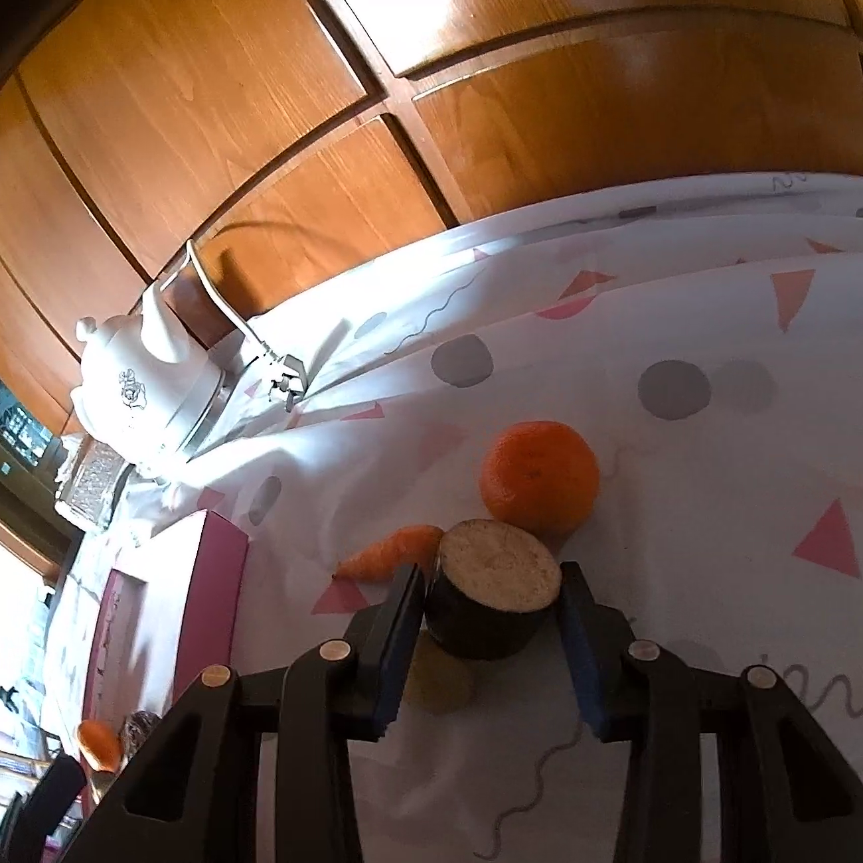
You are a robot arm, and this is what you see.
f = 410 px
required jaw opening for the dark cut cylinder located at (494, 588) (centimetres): 3.0
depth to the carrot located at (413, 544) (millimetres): 137
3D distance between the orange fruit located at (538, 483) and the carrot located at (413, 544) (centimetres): 4.9
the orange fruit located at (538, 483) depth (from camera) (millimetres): 120
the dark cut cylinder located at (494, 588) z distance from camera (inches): 3.9
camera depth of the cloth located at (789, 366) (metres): 0.132
